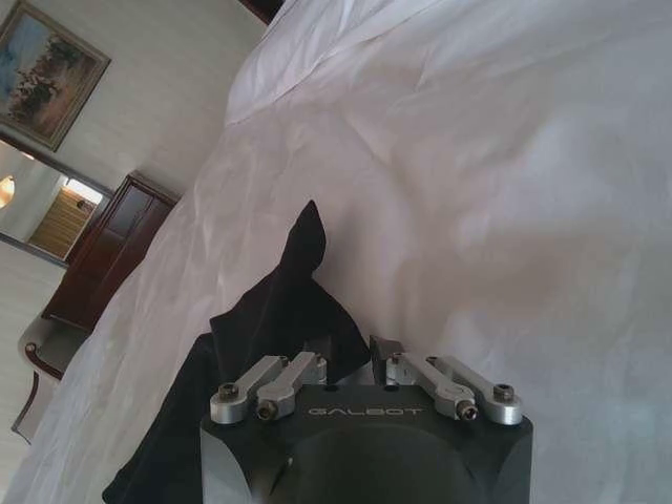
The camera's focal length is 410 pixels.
Q1. Let me check the distance from the spot at pixel <135, 315> to the spot at pixel <39, 135>. I need it in meters.
A1. Around 2.8 m

Q2. how much behind the spot at pixel <135, 315> is the spot at pixel <39, 135>
I need it in meters.
A2. Around 2.0 m

Q3. how far away is the spot at pixel <72, 185> from the camera in this shot
I need it in meters.
A3. Around 3.1 m

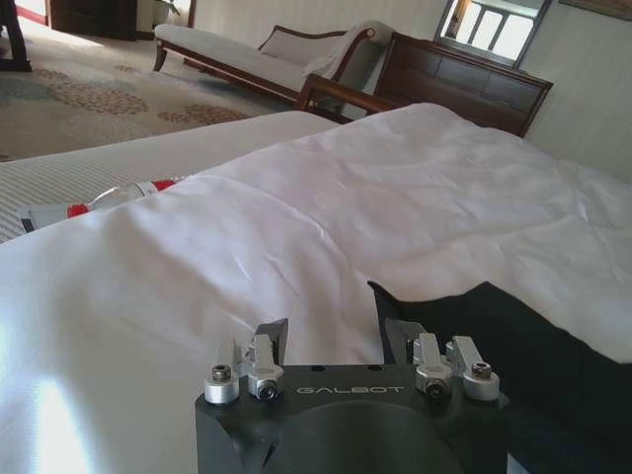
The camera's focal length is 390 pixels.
Q4. Let me check the distance from the spot at pixel <327, 43> to the spot at pixel <185, 62>. I need it in meters.
A4. Around 1.5 m

Q5. how far away is the spot at pixel <170, 53> from the camera in this shot
I need it in meters.
A5. Around 3.6 m

